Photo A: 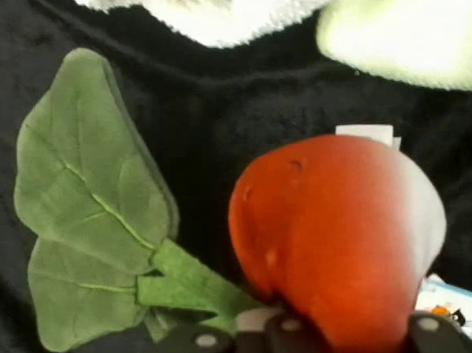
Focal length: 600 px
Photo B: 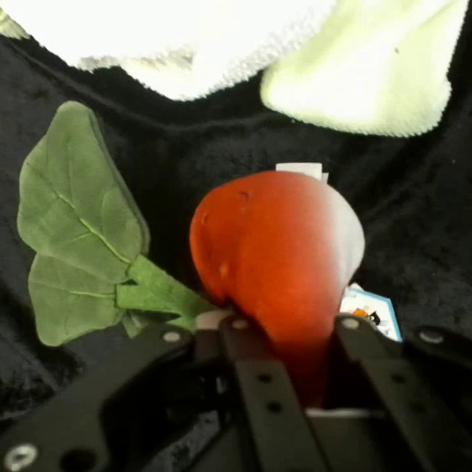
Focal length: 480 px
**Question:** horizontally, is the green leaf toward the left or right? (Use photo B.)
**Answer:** Left.

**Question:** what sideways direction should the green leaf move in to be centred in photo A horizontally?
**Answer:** Right.

